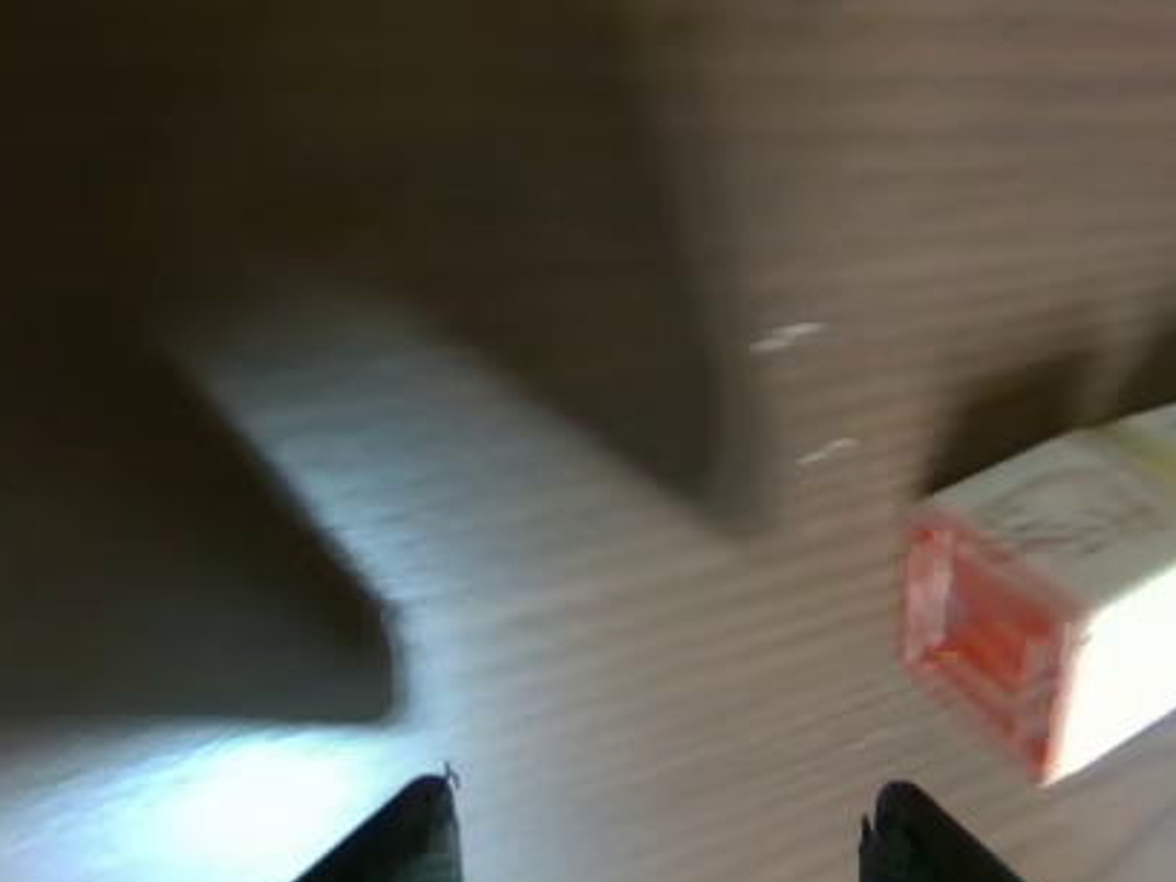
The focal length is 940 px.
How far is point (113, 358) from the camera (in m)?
0.072
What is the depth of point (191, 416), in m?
0.077
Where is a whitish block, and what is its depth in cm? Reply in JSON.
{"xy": [1082, 577], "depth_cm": 11.1}
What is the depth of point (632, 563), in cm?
10.8
